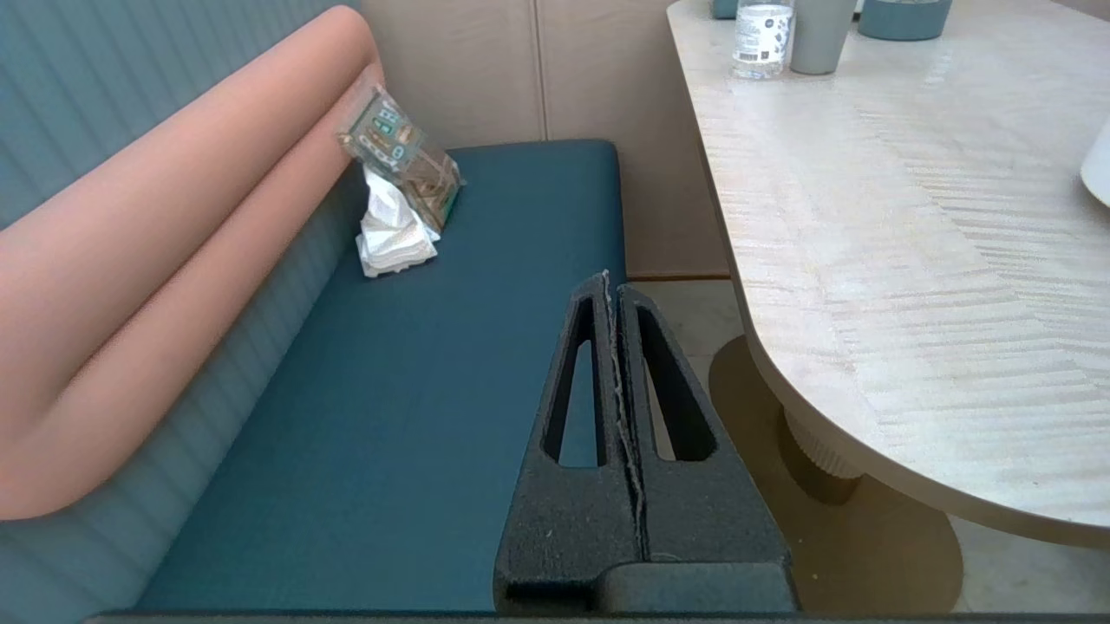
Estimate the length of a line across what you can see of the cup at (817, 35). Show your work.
Real size ~ 6.6 cm
Edges: (794, 34), (844, 38)
Size in pixels = sqrt((844 - 794)**2 + (38 - 34)**2) = 50 px
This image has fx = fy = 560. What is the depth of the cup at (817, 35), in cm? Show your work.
Depth = focal length * real size / size in pixels = 560 * 6.6 / 50 = 73.9 cm
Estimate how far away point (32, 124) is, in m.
0.507
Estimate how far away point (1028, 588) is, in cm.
93.1
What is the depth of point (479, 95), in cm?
145.3
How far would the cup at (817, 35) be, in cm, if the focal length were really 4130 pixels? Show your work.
Depth = focal length * real size / size in pixels = 4130 * 6.6 / 50 = 545.2 cm
